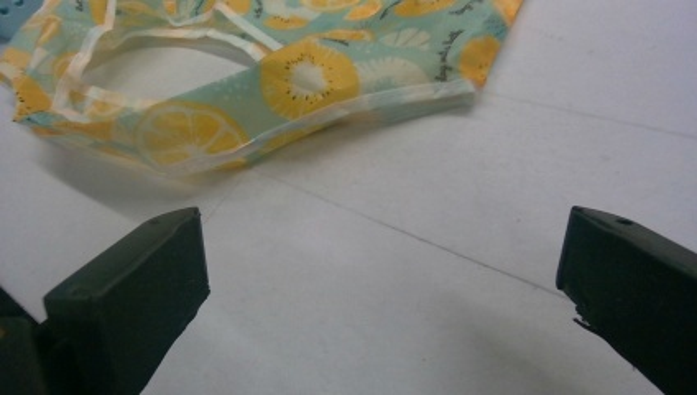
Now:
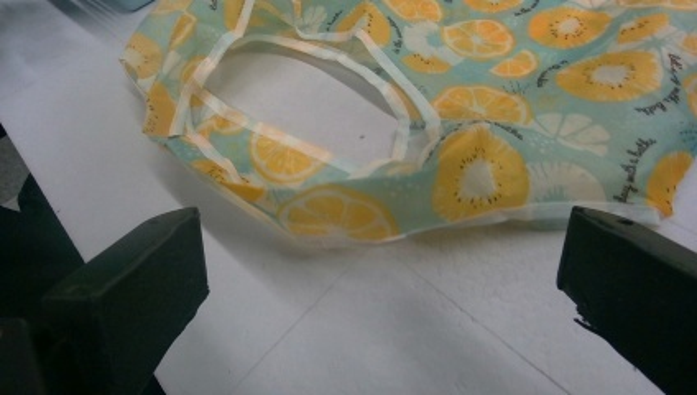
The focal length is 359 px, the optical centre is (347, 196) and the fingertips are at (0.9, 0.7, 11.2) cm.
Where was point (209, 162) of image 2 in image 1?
[72, 122]
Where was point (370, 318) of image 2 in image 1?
[248, 228]
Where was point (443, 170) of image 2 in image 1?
[267, 70]
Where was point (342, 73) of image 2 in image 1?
[215, 47]
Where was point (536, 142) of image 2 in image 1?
[362, 46]
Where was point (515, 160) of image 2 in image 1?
[343, 61]
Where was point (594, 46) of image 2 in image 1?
out of view
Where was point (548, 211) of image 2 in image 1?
[382, 99]
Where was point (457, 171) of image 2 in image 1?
[284, 72]
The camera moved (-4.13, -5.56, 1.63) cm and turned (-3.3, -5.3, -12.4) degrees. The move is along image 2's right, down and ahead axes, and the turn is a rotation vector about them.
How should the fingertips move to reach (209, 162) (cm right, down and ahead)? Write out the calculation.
Same point in image 1: (72, 122)
Lens distortion: small
Corrected for the turn = (72, 122) rotated by (3.3, 5.3, 12.4) degrees = (140, 54)
Parallax in y = 54 − 162 = -108 px
Pixels from centre = 54 − 196 = -142 px
Depth = (focal length × move down − pixels from centre × move ahead) ÷ parallax = (359 × (-5.56) − (-142) × 1.63) ÷ (-108) = (-1996.04 − (-231.46)) ÷ (-108) = -1764.58 ÷ (-108) = 16.3 cm
Right of the camera = (x − centre x) × depth ÷ focal length = (209 − 347) × 16.3 ÷ 359 = -6.3 cm
Down from the camera = (y − centre y) × depth ÷ focal length = (162 − 196) × 16.3 ÷ 359 = -1.5 cm
Offset = (right, down, depth) − fingertips = (-6.3, -1.5, 16.3) − (0.9, 0.7, 11.2) = (-7.2, -2.2, 5.1) cm
Between the fingers? no
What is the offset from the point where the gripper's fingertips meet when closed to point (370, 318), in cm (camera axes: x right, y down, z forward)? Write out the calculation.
Same point in image 1: (248, 228)
Lens distortion: small
Corrected for the turn = (248, 228) rotated by (3.3, 5.3, 12.4) degrees = (281, 189)
Parallax in y = 189 − 318 = -129 px
Pixels from centre = 189 − 196 = -7 px
Depth = (focal length × move down − pixels from centre × move ahead) ÷ parallax = (359 × (-5.56) − (-7) × 1.63) ÷ (-129) = (-1996.04 − (-11.41)) ÷ (-129) = -1984.63 ÷ (-129) = 15.4 cm
Right of the camera = (x − centre x) × depth ÷ focal length = (370 − 347) × 15.4 ÷ 359 = 1.0 cm
Down from the camera = (y − centre y) × depth ÷ focal length = (318 − 196) × 15.4 ÷ 359 = 5.2 cm
Offset = (right, down, depth) − fingertips = (1.0, 5.2, 15.4) − (0.9, 0.7, 11.2) = (0.1, 4.5, 4.2) cm
Between the fingers? no
